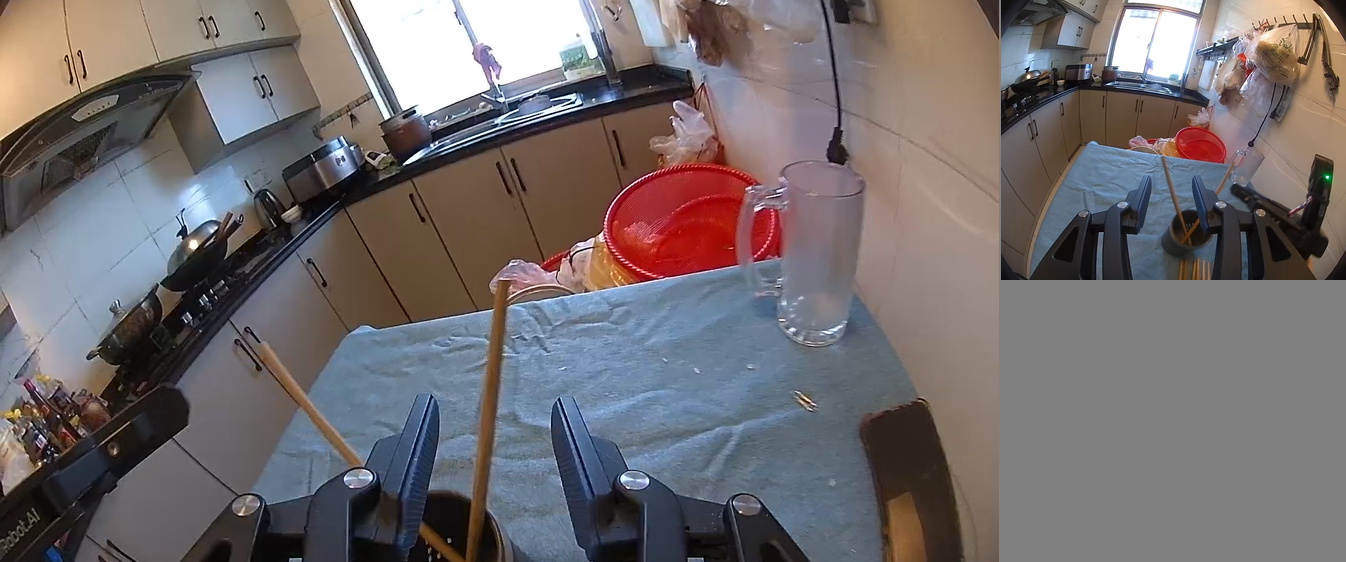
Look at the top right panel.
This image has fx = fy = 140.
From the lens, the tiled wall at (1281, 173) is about 44.7 cm away.
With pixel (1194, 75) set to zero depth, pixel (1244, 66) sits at -102.3 cm.
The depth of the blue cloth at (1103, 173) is 36.9 cm.
